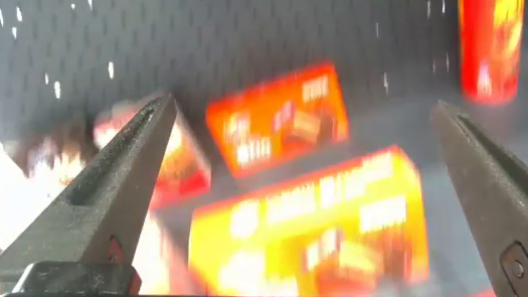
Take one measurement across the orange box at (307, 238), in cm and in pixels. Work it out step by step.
True size ≈ 17.8 cm
Edge pixels: (192, 268), (423, 209)
Size in pixels = √((423 - 192)² + (268 - 209)²) = 238 px
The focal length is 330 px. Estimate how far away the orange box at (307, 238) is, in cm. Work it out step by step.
Distance from the camera = focal length × true size / size in pixels = 330 × 17.8 / 238 = 24.7 cm
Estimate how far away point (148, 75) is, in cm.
42.1
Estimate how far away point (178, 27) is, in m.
0.398
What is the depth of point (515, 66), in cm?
40.8
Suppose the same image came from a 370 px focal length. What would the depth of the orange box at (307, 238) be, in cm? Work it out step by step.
Distance from the camera = focal length × true size / size in pixels = 370 × 17.8 / 238 = 27.7 cm
